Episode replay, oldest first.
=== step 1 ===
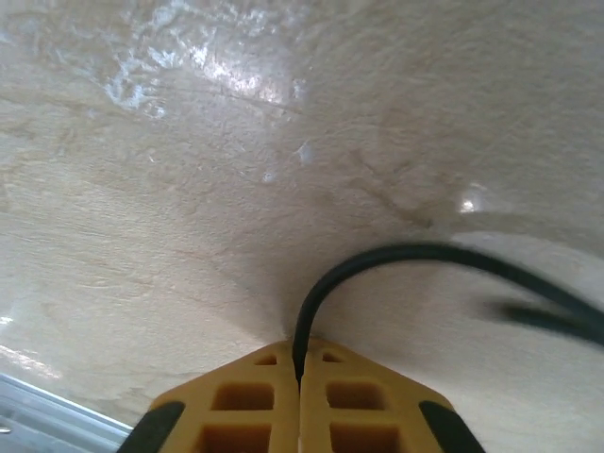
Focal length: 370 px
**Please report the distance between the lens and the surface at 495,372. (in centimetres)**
8.1 cm

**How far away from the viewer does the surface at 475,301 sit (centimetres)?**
6.9 cm

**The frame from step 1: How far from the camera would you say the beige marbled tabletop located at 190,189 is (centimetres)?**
6.8 cm

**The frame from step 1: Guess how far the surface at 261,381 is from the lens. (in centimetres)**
7.2 cm

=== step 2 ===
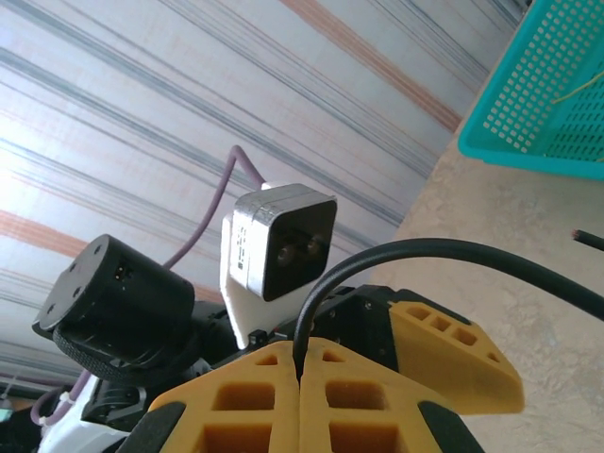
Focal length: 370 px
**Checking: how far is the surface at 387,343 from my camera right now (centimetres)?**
18.2 cm

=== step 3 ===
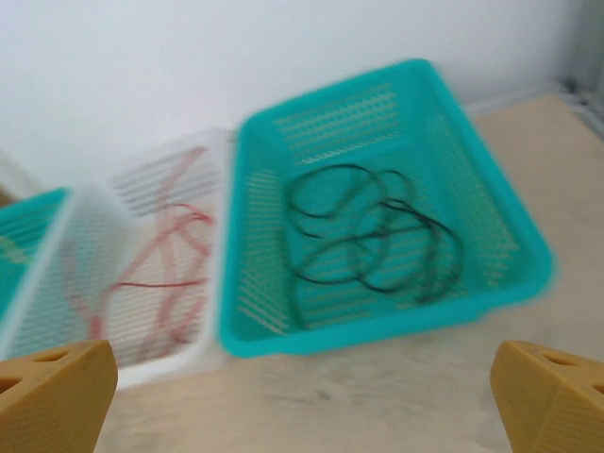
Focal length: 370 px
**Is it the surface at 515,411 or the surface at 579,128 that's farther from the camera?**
the surface at 579,128

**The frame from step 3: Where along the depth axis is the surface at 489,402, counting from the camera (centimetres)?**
30.6 cm

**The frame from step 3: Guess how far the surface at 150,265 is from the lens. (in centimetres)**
54.0 cm

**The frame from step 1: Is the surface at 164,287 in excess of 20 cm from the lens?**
no

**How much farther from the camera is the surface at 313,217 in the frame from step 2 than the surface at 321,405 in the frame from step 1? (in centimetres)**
9.6 cm

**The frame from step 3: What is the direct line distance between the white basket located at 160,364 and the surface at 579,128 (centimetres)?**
53.5 cm

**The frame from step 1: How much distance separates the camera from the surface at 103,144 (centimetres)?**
6.6 cm

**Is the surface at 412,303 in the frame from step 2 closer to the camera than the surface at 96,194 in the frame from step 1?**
no

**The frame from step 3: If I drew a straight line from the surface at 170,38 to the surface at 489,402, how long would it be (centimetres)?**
55.6 cm

